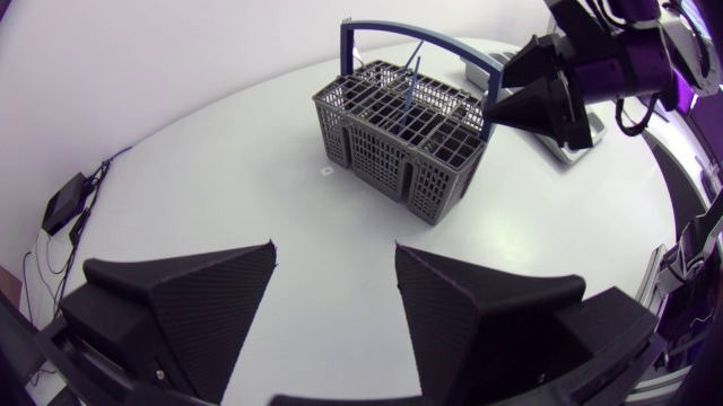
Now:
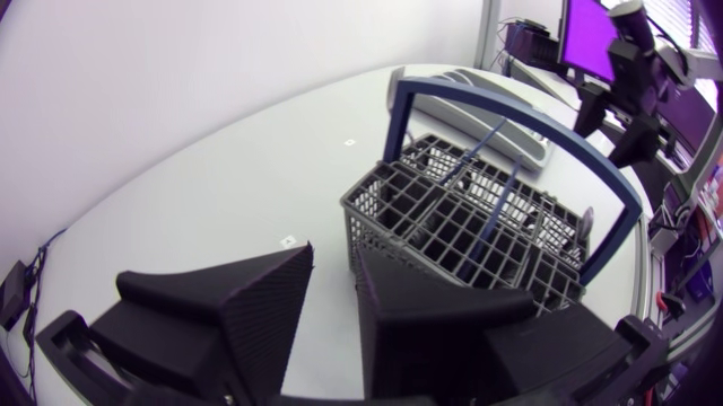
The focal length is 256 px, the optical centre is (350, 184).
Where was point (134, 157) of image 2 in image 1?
[208, 89]
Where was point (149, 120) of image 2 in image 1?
[224, 59]
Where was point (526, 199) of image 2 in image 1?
moved
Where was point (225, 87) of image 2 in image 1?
[296, 37]
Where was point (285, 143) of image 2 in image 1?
hidden
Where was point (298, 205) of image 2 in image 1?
hidden
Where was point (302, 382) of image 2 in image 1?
[304, 281]
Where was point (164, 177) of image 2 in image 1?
[233, 108]
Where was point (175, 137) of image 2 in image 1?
[247, 75]
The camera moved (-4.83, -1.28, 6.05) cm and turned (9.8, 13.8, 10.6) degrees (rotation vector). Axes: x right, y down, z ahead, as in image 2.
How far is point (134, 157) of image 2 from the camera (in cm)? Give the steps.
In image 1: (208, 89)
Lens distortion: too large to triangulate
Estimated depth ≈ 41.5 cm
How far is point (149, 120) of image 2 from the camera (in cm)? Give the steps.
In image 1: (224, 59)
Lens distortion: too large to triangulate
Estimated depth ≈ 40.8 cm
